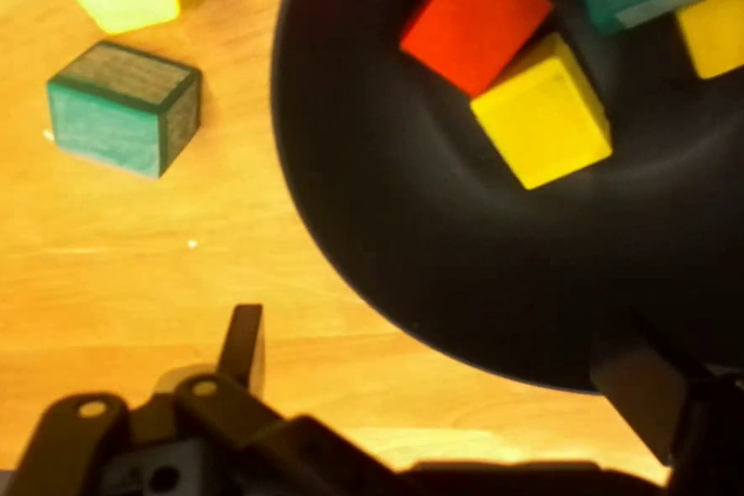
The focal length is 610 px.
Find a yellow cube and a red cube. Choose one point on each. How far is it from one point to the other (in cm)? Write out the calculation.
Yellow cube: pixel (544, 112), depth ≈ 17.6 cm
Red cube: pixel (478, 30), depth ≈ 16.9 cm
Gap across the image ≈ 2.9 cm
Depth gap = 17.6 - 16.9 = 0.7 cm
Total distance = sqrt(gap across the image^2 + depth gap^2) = sqrt(2.9^2 + 0.7^2) = 3.0 cm
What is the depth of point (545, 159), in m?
0.18
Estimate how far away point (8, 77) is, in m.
0.25
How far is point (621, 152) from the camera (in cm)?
19.6
